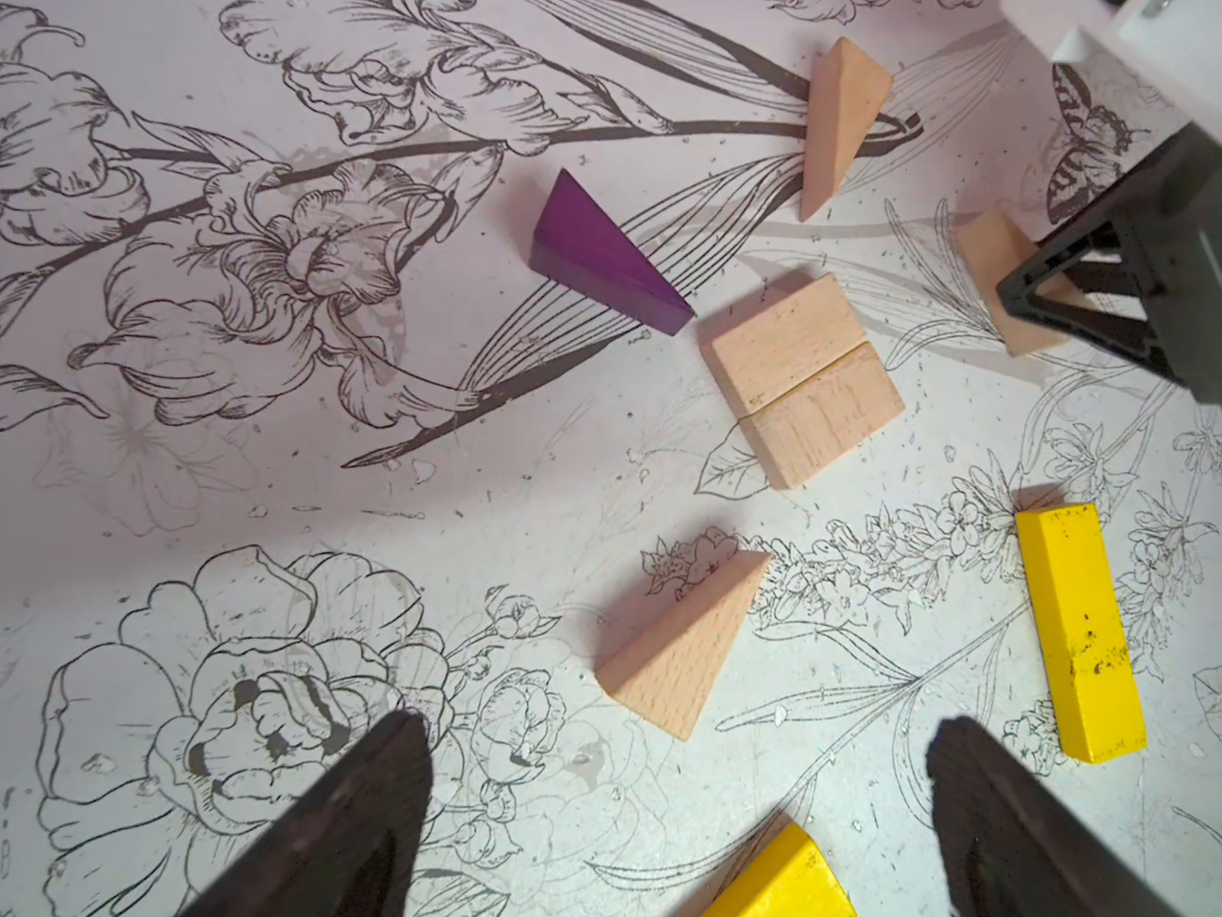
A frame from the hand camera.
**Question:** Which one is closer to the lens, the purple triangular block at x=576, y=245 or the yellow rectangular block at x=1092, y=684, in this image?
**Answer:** The purple triangular block

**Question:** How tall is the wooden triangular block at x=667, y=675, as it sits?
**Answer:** 30 millimetres

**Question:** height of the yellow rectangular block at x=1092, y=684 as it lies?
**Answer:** 15 millimetres

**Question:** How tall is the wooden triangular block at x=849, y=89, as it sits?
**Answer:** 30 millimetres

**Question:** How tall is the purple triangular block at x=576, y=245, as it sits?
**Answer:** 30 millimetres

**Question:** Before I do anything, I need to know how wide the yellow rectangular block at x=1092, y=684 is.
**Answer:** 34 millimetres

